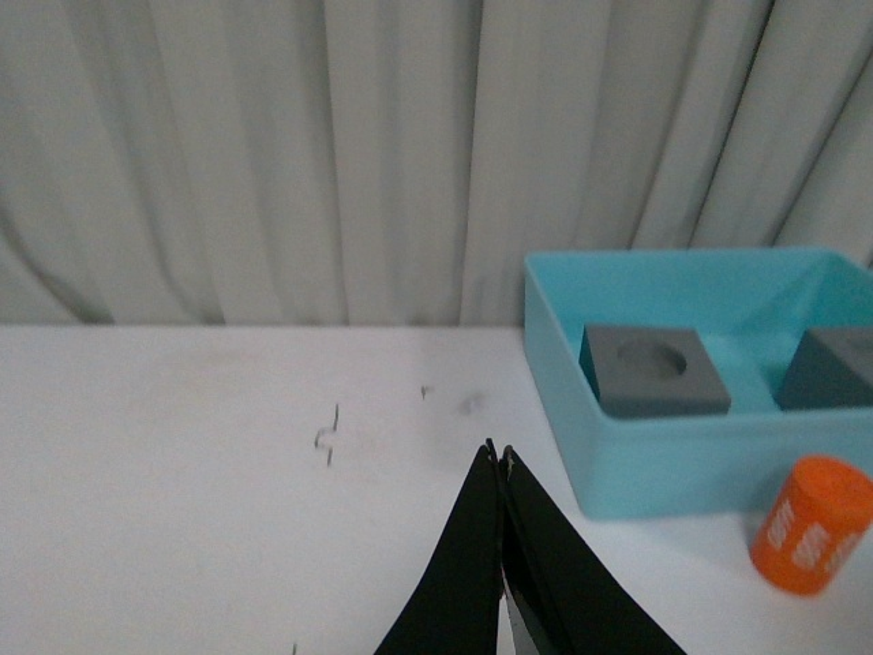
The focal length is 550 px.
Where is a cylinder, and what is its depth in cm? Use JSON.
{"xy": [812, 526], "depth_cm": 31.1}
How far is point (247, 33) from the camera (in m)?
0.415
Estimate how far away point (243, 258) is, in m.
0.536
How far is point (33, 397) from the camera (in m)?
0.500
